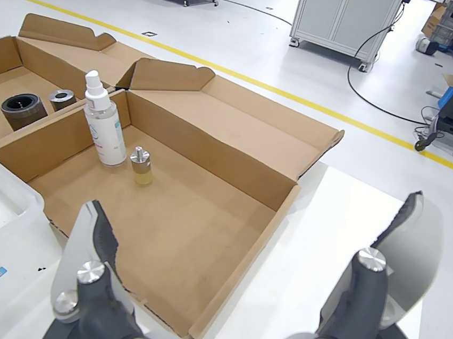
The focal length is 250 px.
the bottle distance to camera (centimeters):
33.6
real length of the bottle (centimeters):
13.9
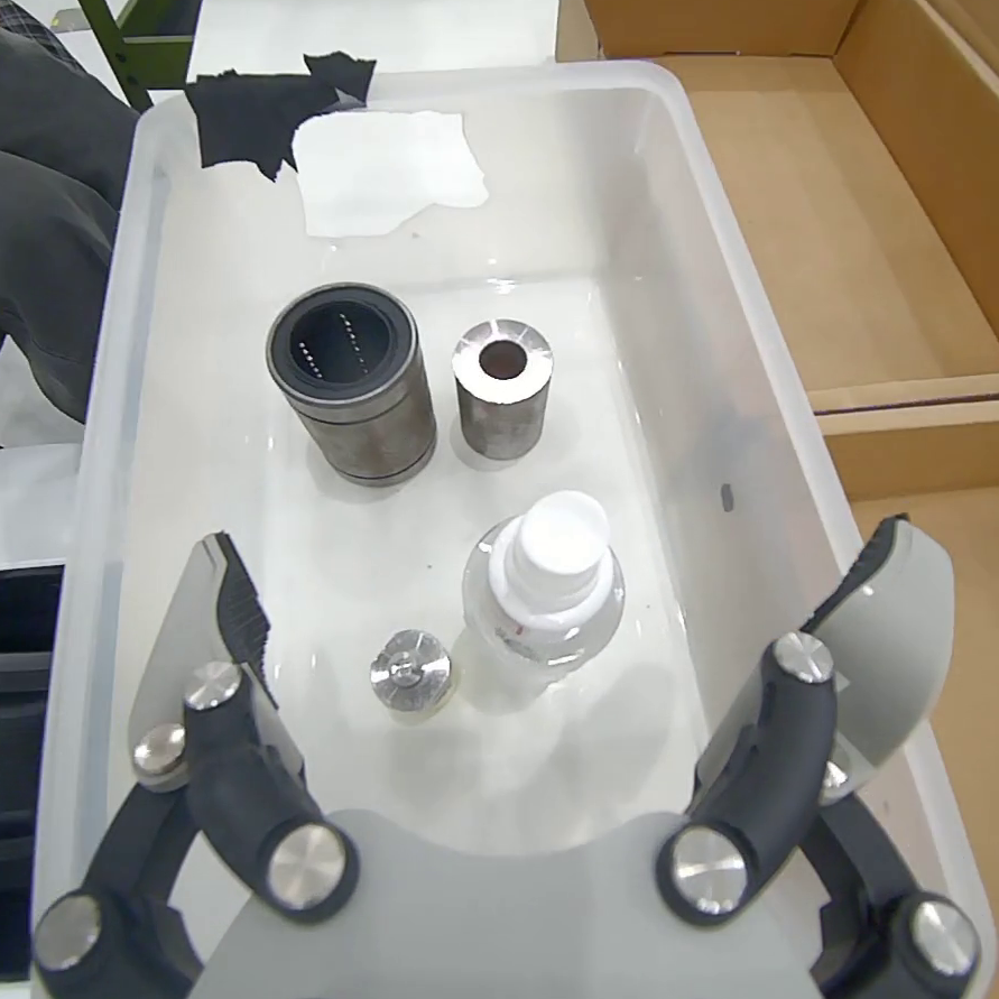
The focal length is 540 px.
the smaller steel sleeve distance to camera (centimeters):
19.9
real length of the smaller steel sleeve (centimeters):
6.1
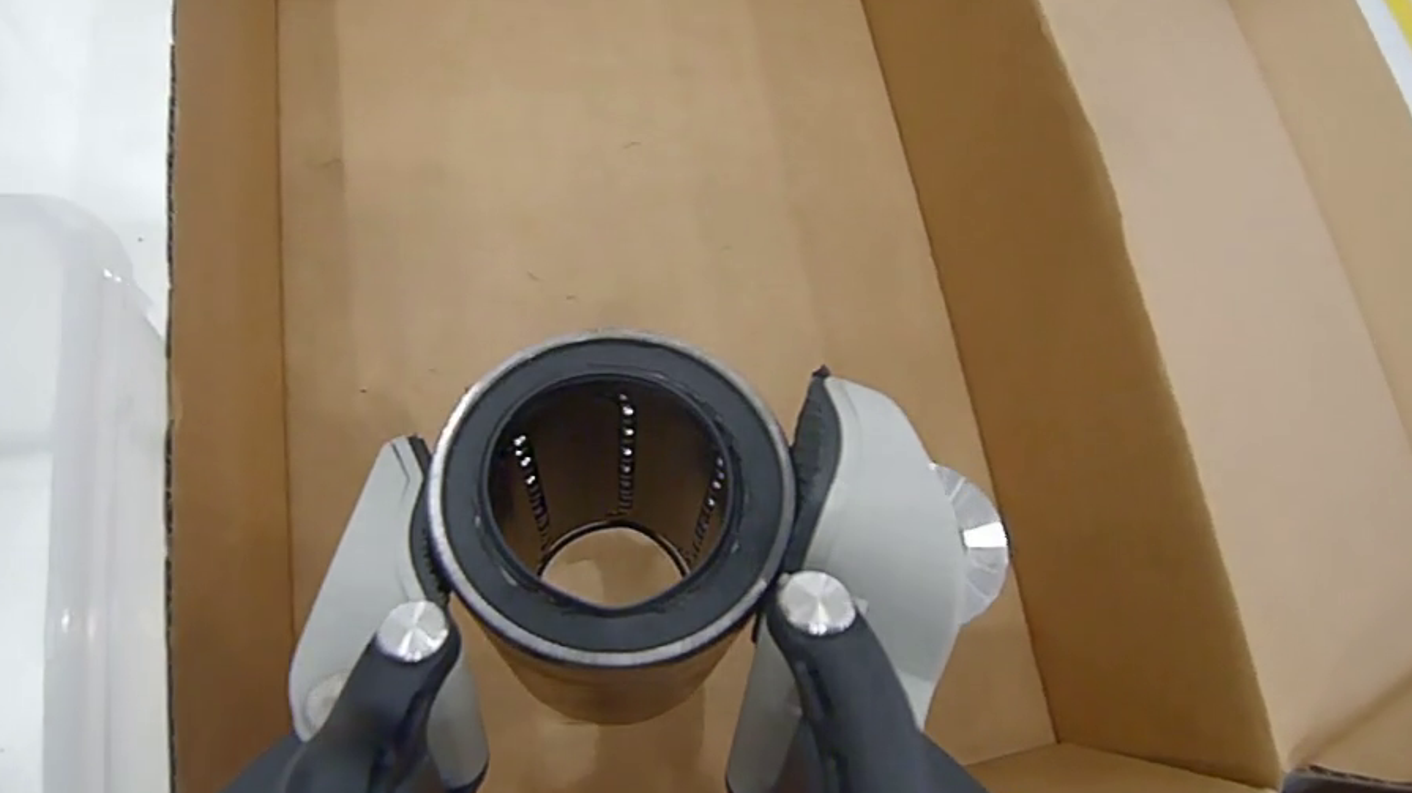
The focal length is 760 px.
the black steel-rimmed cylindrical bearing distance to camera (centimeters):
10.1
